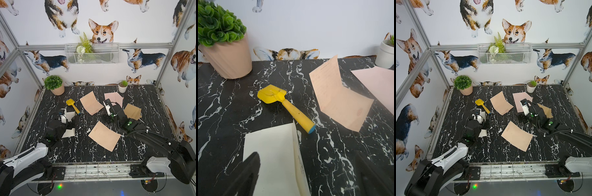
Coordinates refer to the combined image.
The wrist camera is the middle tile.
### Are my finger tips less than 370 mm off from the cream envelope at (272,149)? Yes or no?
yes

